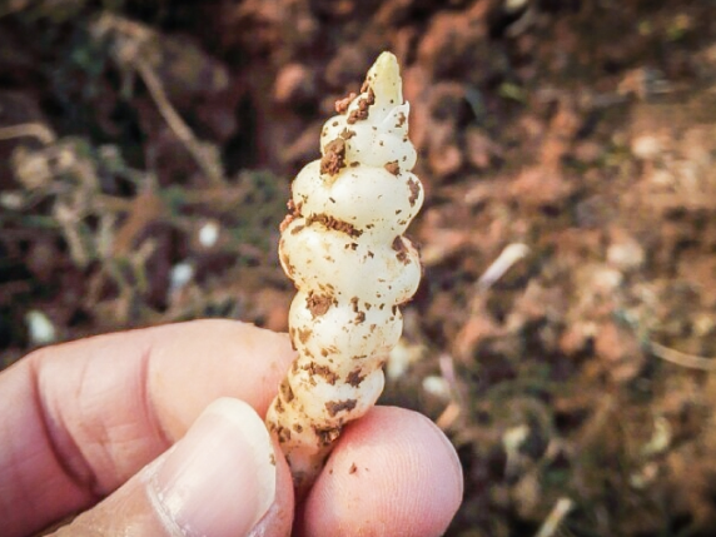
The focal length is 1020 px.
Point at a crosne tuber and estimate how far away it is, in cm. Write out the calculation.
Location: (346, 267)
Opposite edges: (301, 492), (387, 53)
Size in the image = √((387 − 301)² + (492 − 53)²) = 447 px
Actual size ≈ 5.0 cm
Distance from the camera = focal length × actual size ÷ size in the image = 1020 × 5.0 ÷ 447 = 11.4 cm
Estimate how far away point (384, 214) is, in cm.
11.1
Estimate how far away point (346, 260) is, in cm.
11.3
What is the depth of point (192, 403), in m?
0.146
